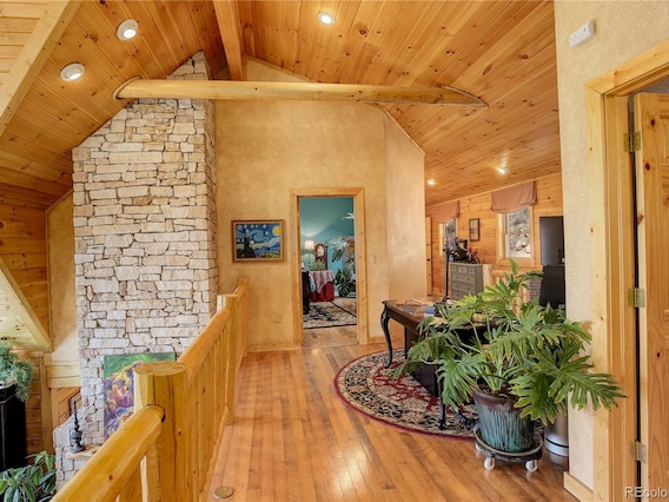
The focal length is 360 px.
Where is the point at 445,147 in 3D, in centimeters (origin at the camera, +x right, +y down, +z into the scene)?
(155, -144, 510)

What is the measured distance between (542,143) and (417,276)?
7.30 ft

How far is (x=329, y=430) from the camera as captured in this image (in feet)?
8.50

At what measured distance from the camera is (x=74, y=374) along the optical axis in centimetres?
461

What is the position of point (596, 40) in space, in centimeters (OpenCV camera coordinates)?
(125, -100, 177)

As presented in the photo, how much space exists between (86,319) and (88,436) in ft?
4.34

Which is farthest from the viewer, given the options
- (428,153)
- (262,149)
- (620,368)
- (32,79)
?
(428,153)

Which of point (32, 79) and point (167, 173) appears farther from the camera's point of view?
point (167, 173)

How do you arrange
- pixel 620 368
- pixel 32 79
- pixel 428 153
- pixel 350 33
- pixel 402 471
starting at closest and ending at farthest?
pixel 620 368
pixel 402 471
pixel 32 79
pixel 350 33
pixel 428 153

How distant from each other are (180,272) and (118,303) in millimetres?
738

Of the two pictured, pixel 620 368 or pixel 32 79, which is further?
pixel 32 79

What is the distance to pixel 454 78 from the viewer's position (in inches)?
141

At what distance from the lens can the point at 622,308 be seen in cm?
173

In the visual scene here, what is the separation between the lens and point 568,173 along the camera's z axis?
1959 mm

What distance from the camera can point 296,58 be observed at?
4.37 m

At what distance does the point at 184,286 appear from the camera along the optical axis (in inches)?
157

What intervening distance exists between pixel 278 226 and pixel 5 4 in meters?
3.07

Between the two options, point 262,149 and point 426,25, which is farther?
point 262,149

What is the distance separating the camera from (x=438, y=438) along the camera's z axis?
96.7 inches

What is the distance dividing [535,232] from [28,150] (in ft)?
21.4

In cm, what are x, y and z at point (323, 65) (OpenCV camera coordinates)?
(-14, -221, 430)

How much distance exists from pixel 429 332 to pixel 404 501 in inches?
47.1

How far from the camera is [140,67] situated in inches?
136
